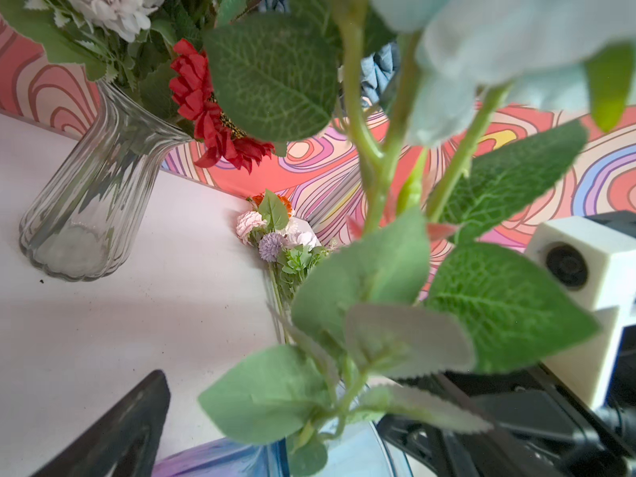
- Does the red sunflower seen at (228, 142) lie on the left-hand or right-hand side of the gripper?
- Left.
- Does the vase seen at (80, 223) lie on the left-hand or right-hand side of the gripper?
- Left.
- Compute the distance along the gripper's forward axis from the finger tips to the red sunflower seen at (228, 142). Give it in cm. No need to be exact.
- 12 centimetres.
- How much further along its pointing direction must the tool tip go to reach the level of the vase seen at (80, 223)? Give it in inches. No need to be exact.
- 7 inches.
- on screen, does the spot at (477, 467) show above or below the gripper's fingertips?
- Below.
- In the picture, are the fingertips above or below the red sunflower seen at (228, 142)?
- Below.
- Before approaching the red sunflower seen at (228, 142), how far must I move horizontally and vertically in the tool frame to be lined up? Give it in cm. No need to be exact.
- 4 centimetres to the left, then 6 centimetres up.
